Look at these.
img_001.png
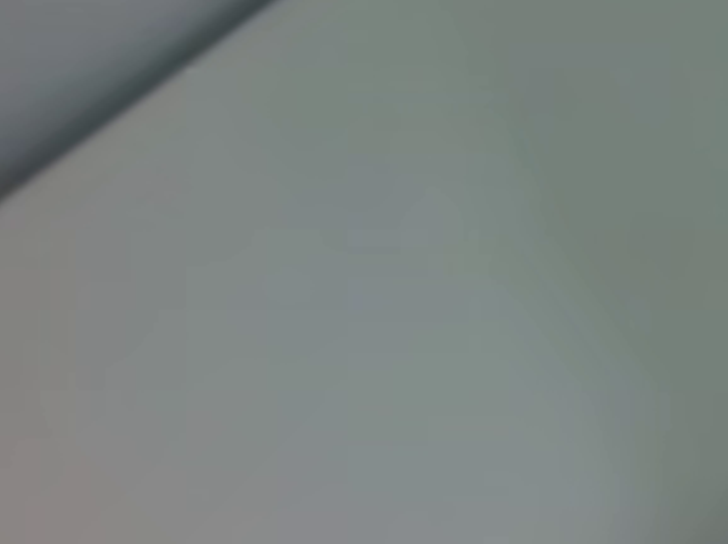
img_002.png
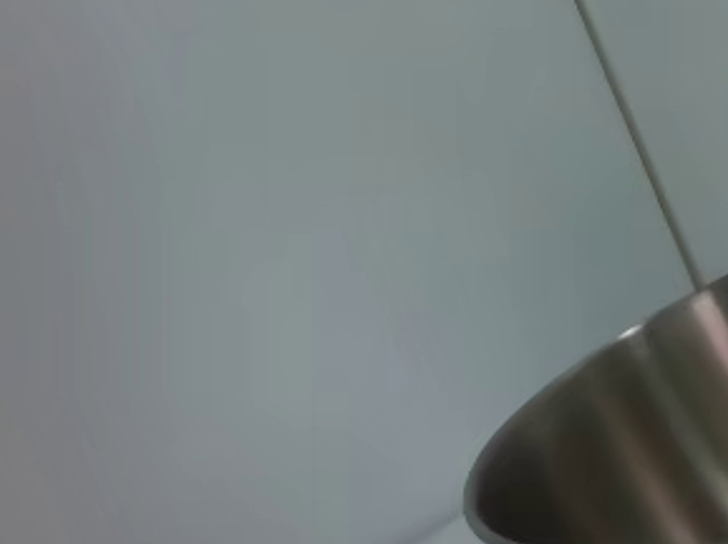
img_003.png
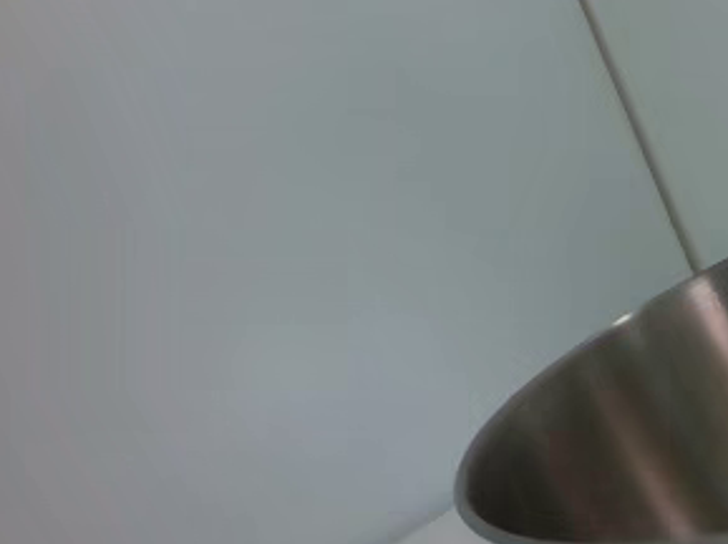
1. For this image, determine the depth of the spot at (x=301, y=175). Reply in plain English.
The spot at (x=301, y=175) is at a depth of 622 millimeters.
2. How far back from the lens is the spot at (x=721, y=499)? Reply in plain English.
The depth of the spot at (x=721, y=499) is 375 millimeters.
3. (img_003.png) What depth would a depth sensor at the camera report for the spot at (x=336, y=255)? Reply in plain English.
Seen from the camera, the spot at (x=336, y=255) lies at a depth of 630 millimeters.
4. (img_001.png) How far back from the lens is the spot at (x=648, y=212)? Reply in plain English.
In camera coordinates, the spot at (x=648, y=212) has a depth of 364 millimeters.
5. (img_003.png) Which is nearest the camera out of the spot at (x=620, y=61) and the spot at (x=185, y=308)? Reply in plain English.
Measured from the camera, the closer of the spot at (x=620, y=61) and the spot at (x=185, y=308) is the spot at (x=185, y=308).
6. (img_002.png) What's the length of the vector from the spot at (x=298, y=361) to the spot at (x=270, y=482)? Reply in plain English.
The straight-line distance between the spot at (x=298, y=361) and the spot at (x=270, y=482) is 49 millimeters.
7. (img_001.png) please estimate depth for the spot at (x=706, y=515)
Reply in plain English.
In camera coordinates, the spot at (x=706, y=515) has a depth of 320 millimeters.
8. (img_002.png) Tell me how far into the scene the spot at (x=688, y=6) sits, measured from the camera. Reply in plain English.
From the lens, the spot at (x=688, y=6) is about 720 millimeters away.
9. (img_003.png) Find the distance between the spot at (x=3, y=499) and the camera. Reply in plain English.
In camera coordinates, the spot at (x=3, y=499) has a depth of 572 millimeters.
